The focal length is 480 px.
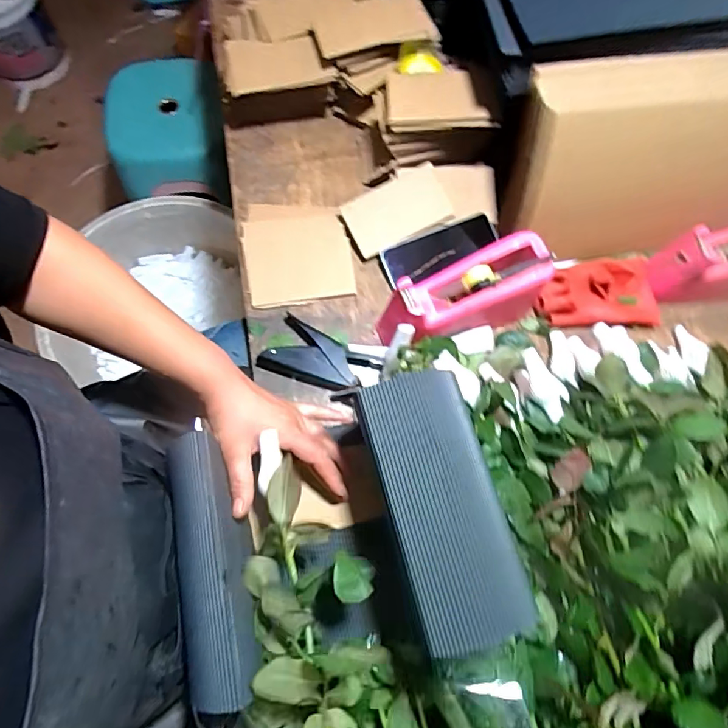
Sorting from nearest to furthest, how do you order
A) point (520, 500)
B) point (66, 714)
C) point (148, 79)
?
point (66, 714) < point (520, 500) < point (148, 79)

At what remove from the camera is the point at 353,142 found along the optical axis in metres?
0.721

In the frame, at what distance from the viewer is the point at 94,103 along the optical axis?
5.660 ft

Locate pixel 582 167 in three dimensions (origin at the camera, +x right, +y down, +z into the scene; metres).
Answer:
(0.262, -0.235, 0.582)

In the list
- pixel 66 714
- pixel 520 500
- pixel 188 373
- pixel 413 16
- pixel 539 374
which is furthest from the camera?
pixel 413 16

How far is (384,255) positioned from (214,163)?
0.656 meters

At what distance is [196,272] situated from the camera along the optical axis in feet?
4.262

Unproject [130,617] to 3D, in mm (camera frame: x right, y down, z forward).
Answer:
(-141, 152, 291)

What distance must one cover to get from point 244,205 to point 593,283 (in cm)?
48.4

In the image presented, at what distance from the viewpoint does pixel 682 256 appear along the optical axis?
0.597 metres

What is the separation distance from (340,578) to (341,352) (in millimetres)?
281

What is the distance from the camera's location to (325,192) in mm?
691

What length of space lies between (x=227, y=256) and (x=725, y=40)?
1.111 meters

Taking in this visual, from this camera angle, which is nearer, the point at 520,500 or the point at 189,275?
the point at 520,500

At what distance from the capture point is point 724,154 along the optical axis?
0.571 metres

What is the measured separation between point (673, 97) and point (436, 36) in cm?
33.1

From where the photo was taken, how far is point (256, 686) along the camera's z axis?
0.360m

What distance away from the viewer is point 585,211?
642 mm

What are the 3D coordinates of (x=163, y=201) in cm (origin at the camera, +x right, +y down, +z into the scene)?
(-47.8, -38.7, 115.7)

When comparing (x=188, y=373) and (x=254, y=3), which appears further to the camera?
(x=254, y=3)

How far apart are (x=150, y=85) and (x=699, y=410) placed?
1268 millimetres

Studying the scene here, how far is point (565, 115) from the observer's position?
515 millimetres

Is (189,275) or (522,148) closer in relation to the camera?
(522,148)
